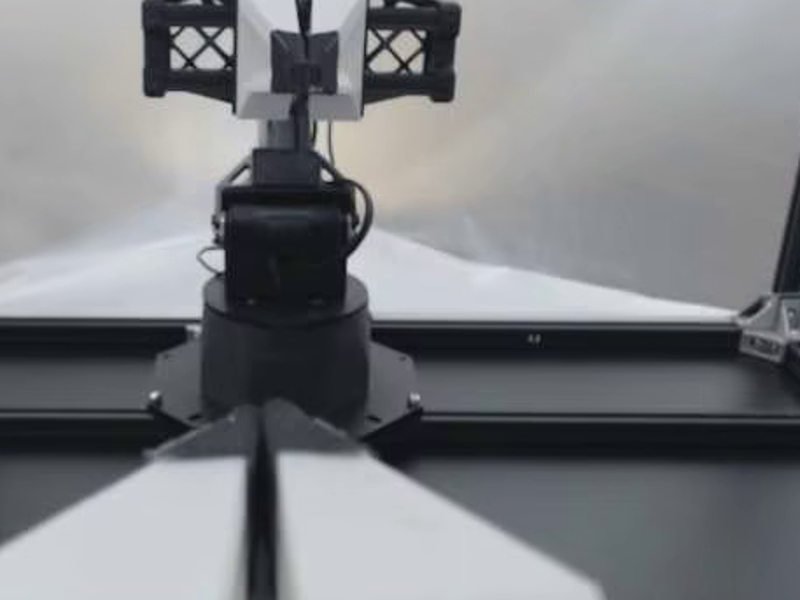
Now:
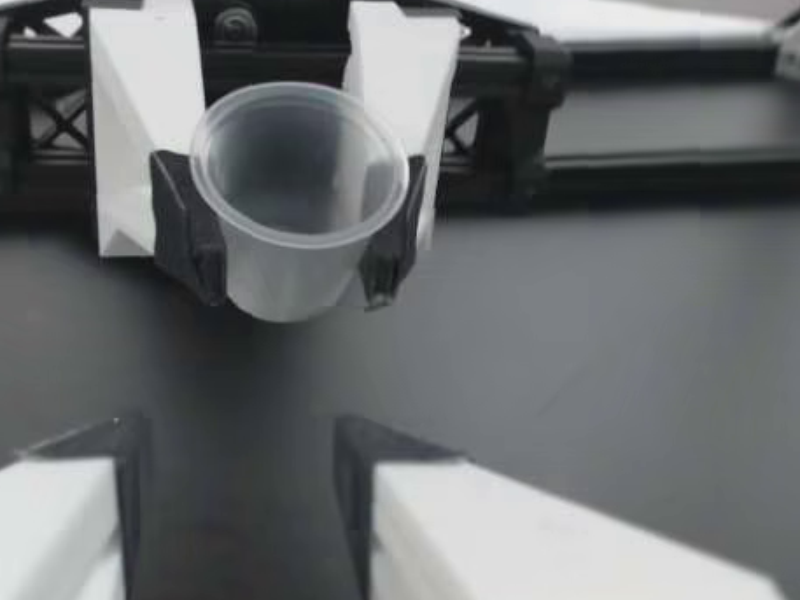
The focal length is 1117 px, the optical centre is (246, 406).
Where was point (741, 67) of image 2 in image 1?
[703, 349]
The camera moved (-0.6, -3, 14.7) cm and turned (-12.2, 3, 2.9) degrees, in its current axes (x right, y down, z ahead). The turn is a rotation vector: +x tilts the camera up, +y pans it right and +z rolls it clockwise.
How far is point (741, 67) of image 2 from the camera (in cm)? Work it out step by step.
In image 1: (703, 349)
Lens distortion: small
With the camera's turn undone = (703, 349) rotated by (12.2, -3, -2.9) degrees = (641, 85)
Shift in x = 641 - 741 = -100 px
Pixels from centre = 641 - 246 = 395 px
Depth = (focal length × move right - pixels from centre × move ahead) / shift = (1117 × (-0.6) - 395 × 14.7) / (-100) = (-670.2 - 5806.5) / (-100) = -6476.7 / (-100) = 64.8 cm
